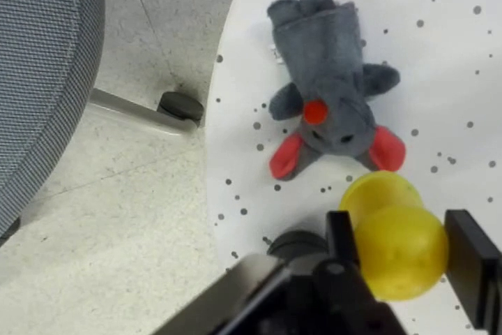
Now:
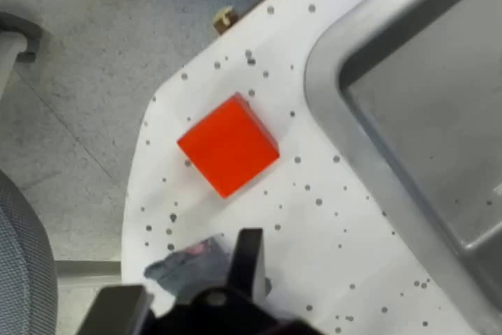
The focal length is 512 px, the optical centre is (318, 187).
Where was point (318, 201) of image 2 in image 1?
[477, 9]
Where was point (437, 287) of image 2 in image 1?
out of view
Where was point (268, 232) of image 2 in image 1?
[408, 26]
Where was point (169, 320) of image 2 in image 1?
on the gripper
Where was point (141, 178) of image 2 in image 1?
out of view
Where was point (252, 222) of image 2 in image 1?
[395, 7]
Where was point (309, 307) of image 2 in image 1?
[415, 131]
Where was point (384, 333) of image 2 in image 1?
[481, 190]
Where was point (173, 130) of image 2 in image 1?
out of view
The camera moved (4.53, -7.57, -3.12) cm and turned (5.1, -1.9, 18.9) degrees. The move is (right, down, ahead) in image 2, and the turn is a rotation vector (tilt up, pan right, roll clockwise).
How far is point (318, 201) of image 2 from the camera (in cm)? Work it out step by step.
Match in image 1: (477, 9)
Lens distortion: small
Without the rotation = (477, 9) rotated by (-5.1, 1.9, -18.9) degrees = (433, 13)
Parallax in y = 13 − 201 = -188 px
Pixels from centre = 13 − 187 = -174 px
Depth = (focal length × move down − pixels from centre × move ahead) ÷ parallax = (512 × (-7.57) − (-174) × (-3.12)) ÷ (-188) = (-3875.84 − 542.88) ÷ (-188) = -4418.72 ÷ (-188) = 23.5 cm
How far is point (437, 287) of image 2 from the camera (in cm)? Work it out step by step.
Match in image 1: out of view, so can't triangulate
Depth by eye ≈ 24.9 cm
